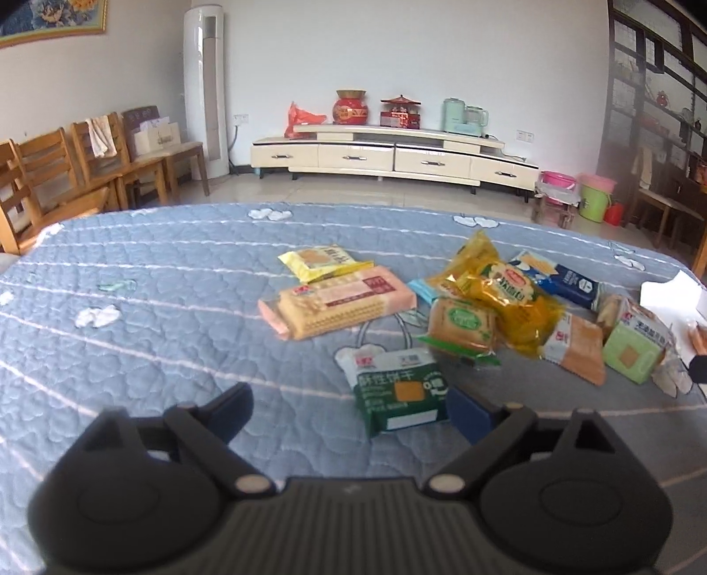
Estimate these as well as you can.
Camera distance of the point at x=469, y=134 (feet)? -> 7.1 ft
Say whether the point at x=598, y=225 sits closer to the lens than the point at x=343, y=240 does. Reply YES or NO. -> NO
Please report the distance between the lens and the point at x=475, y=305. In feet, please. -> 0.8 ft
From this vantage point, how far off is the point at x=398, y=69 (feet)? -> 6.8 ft
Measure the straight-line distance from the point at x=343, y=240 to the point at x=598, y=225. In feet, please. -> 8.9 ft
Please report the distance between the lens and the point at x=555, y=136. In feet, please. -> 7.0 ft
